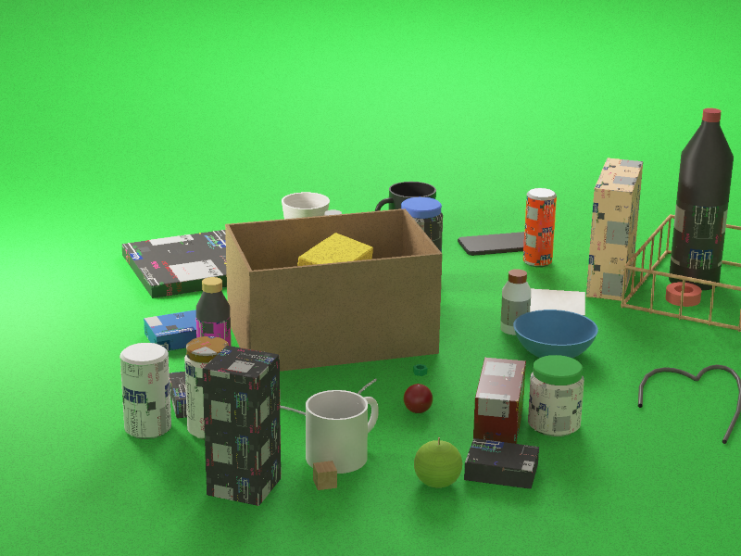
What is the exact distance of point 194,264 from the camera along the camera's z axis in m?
2.624

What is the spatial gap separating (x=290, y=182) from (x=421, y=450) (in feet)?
3.954

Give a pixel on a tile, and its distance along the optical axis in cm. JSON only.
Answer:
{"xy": [558, 300], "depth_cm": 255.3}

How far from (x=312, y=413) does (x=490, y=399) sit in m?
0.251

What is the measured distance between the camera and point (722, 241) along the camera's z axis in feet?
8.487

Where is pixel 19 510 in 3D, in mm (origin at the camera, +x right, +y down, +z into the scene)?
(-451, 299, 1935)

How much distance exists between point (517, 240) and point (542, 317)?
1.299 ft

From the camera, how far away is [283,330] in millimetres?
2279

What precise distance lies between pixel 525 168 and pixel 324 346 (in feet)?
3.352

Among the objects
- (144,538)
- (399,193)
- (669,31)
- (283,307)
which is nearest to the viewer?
(144,538)

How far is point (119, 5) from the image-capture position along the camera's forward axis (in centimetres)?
449.8

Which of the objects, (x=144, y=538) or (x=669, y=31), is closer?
(x=144, y=538)

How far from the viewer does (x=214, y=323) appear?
7.433 ft

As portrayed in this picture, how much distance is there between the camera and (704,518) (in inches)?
76.28

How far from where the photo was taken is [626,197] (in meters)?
2.488

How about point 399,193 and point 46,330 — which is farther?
point 399,193

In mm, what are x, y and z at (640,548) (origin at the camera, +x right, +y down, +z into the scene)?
(336, 336, 1873)

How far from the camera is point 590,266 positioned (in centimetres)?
255.2
